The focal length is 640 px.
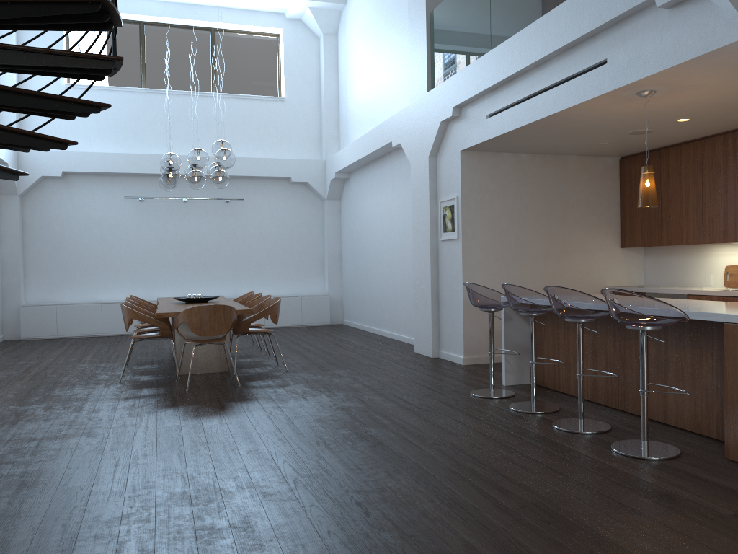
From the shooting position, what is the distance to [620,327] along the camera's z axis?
501 cm

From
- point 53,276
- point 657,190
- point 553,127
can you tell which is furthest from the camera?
point 53,276

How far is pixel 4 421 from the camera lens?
509 centimetres

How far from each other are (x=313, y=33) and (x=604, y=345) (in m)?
10.2

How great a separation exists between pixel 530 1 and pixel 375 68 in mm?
5213

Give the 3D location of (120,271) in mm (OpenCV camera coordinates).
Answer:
(-4696, -102, 12088)

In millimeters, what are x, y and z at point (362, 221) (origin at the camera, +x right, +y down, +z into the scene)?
(-126, -1028, 11760)

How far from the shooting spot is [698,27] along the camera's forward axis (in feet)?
13.6

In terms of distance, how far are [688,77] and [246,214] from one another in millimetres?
9470

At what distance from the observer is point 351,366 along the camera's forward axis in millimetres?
7517

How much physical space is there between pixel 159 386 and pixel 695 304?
16.2ft

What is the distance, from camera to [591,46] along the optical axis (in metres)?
5.17

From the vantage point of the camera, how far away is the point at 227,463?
388cm

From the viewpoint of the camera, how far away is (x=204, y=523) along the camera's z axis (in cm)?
297

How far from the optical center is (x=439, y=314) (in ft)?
26.6

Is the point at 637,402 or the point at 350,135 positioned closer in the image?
the point at 637,402

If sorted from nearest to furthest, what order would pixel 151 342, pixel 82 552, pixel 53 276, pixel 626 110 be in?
pixel 82 552
pixel 626 110
pixel 151 342
pixel 53 276

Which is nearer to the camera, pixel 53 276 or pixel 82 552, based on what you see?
pixel 82 552

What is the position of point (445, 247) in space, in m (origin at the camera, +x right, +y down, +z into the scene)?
(0.95, -0.36, 7.89)

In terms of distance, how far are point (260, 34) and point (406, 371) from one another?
897 cm

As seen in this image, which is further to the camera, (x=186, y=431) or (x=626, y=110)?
(x=626, y=110)

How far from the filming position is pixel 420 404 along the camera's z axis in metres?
5.42

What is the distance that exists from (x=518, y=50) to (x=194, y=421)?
4397mm
